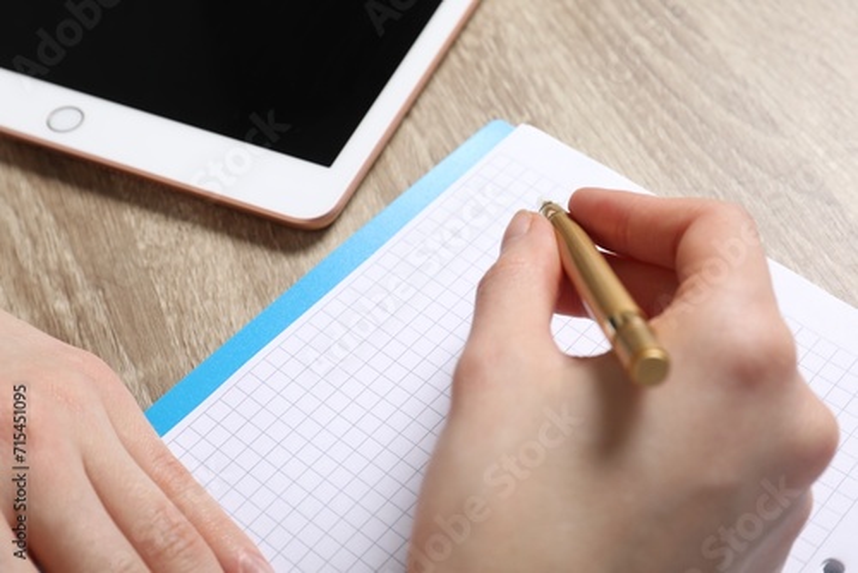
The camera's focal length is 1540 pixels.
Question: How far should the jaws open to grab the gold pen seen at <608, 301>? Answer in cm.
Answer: 1.1 centimeters

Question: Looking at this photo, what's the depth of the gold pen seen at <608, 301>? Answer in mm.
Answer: 420 millimeters

